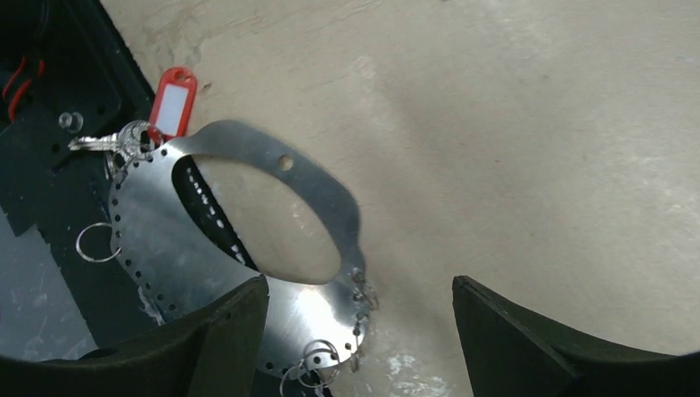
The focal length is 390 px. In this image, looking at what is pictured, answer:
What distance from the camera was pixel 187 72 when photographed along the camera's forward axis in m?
0.242

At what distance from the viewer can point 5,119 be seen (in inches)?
10.70

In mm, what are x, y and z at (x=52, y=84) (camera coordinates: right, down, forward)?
(-193, -74, 257)

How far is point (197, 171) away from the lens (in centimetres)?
23.7

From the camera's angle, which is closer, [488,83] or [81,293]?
[488,83]

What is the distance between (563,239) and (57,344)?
0.304 m

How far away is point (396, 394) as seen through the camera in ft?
0.651

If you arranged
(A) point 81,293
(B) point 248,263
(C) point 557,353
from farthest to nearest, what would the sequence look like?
(A) point 81,293
(B) point 248,263
(C) point 557,353

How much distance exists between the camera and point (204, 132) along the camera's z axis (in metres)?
0.233

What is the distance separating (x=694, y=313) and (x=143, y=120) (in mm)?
310

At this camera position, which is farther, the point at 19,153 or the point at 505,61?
the point at 19,153

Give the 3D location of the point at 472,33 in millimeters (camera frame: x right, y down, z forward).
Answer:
(64, -87, 201)

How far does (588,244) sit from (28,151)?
1.120 ft

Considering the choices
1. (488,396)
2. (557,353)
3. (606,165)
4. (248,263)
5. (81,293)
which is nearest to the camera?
(557,353)

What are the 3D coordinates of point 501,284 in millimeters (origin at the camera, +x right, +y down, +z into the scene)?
(76, 43, 189)

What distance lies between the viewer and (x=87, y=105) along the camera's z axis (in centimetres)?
24.9

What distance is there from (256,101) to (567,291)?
0.196 metres

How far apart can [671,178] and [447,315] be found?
0.124 meters

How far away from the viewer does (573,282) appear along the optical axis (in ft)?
0.594

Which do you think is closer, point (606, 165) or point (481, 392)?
point (481, 392)

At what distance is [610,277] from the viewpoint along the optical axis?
0.177 meters

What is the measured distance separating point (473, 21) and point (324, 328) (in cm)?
18.2

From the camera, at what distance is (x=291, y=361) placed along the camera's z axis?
0.211 m
